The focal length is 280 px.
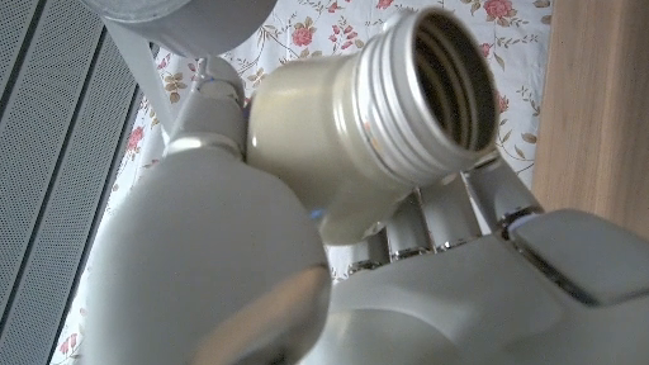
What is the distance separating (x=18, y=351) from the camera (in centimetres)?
115.7

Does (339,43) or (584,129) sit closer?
(584,129)

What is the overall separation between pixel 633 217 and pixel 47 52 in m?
1.597

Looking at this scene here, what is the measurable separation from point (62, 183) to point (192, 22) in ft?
4.611

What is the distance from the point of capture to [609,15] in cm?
29.1

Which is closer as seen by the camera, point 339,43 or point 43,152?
point 339,43

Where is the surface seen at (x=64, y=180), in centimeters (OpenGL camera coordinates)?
(-102.5, 0.7, -120.4)

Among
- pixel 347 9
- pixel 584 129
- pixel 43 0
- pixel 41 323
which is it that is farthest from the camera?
pixel 41 323

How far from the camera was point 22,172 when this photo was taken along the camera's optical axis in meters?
1.090

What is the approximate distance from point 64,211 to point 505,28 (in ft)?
5.242

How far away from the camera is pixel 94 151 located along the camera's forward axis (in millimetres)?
1292

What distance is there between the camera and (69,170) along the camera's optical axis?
121.8cm

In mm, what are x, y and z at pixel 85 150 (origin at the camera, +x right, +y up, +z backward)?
(-987, 124, -1257)

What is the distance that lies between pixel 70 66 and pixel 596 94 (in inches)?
62.27

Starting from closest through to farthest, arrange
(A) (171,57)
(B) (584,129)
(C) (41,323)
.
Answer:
(B) (584,129) → (A) (171,57) → (C) (41,323)

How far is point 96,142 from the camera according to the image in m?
1.295

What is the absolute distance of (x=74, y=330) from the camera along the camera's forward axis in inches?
23.72

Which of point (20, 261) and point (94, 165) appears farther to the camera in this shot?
point (94, 165)

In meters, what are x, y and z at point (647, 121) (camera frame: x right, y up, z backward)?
(0.271, 0.047, -0.216)

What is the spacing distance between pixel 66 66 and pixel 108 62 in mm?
155

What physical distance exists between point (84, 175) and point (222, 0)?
4.759 feet

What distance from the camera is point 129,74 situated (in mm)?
1377

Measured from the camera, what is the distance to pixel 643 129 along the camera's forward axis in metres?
0.218
